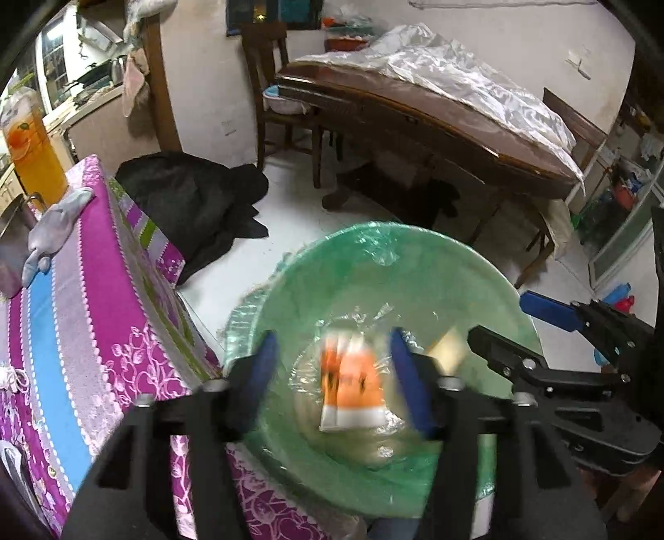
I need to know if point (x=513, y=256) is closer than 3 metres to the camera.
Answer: Yep.
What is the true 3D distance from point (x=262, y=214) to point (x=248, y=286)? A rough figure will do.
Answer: About 0.43 metres.
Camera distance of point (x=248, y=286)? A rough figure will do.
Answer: About 1.01 metres.
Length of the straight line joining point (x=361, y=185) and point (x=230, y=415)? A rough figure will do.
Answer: About 1.14 metres.
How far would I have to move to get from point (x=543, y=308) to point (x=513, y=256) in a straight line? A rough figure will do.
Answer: About 1.39 metres.
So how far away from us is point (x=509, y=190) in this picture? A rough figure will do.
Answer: About 0.39 metres.
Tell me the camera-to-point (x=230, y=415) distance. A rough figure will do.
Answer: About 0.07 metres.
